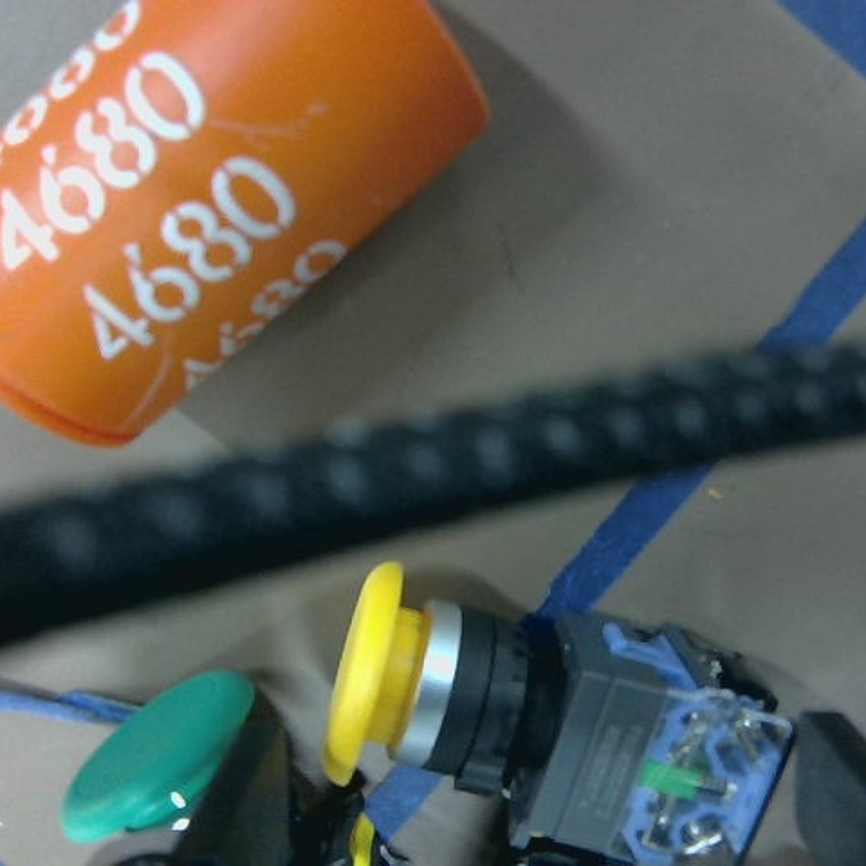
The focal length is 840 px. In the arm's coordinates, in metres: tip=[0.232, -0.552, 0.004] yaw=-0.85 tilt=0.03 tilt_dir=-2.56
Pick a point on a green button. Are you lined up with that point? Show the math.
Green button: at (145, 780)
Where the gripper would land: (533, 736)
Offset right in the picture ~ -0.067 m
Offset up in the picture ~ 0.002 m
Picture right, in the arm's axes = (cos(yaw), sin(yaw)) = (cos(-0.85), sin(-0.85)) = (0.660, -0.751)
Picture up, in the arm's axes = (-sin(yaw), cos(yaw)) = (0.751, 0.660)
Move = offset right * picture right + offset up * picture up = -0.067 * (0.660, -0.751) + 0.002 * (0.751, 0.660) = (-0.043, 0.052) m
Target = tip + move = (0.232, -0.552) + (-0.043, 0.052) = (0.189, -0.500) m
Length of the move = sqrt((-0.043)**2 + 0.052**2) = 0.067 m
Lined up (within 0.02 m)? 0.067 >= 0.02, so no
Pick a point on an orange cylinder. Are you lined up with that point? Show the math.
Orange cylinder: at (213, 148)
Where the gripper would land: (533, 736)
Offset right in the picture ~ -0.042 m
Offset up in the picture ~ 0.102 m
Picture right, in the arm's axes = (cos(yaw), sin(yaw)) = (cos(-0.85), sin(-0.85)) = (0.660, -0.751)
Picture up, in the arm's axes = (-sin(yaw), cos(yaw)) = (0.751, 0.660)
Move = offset right * picture right + offset up * picture up = -0.042 * (0.660, -0.751) + 0.102 * (0.751, 0.660) = (0.049, 0.099) m
Target = tip + move = (0.232, -0.552) + (0.049, 0.099) = (0.281, -0.453) m
Length of the move = sqrt(0.049**2 + 0.099**2) = 0.110 m
Lined up (within 0.02 m)? 0.110 >= 0.02, so no
